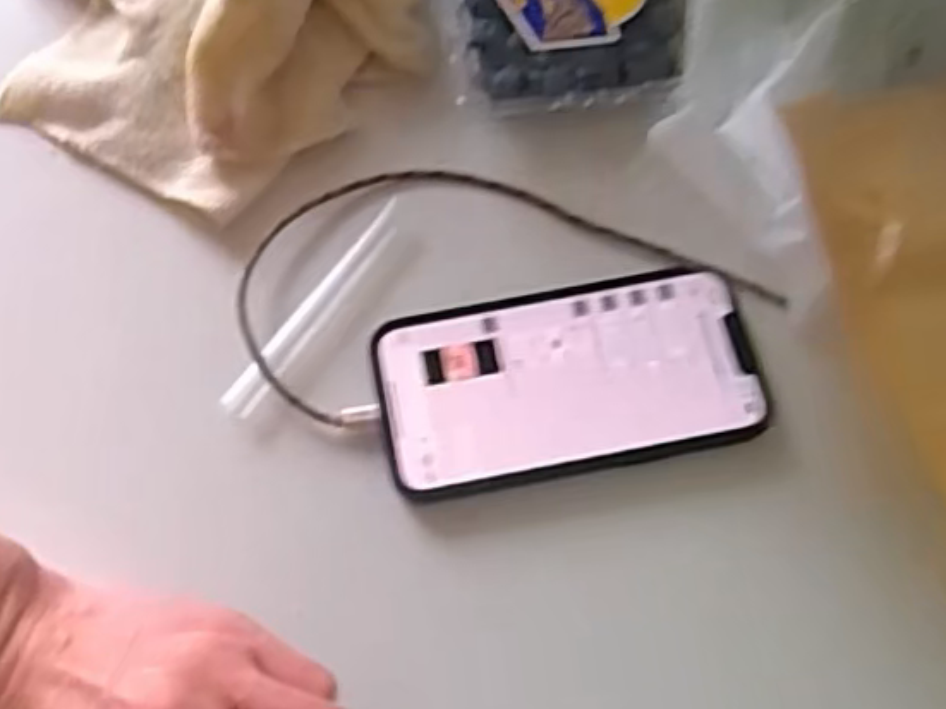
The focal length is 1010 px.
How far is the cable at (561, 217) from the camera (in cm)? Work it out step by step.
Edge pixels: (300, 415), (759, 282)
True size ~ 19.7 cm
Apparent size = sqrt((759 - 300)**2 + (415 - 282)**2) = 478 px
Distance = focal length * true size / apparent size = 1010 * 19.7 / 478 = 41.6 cm
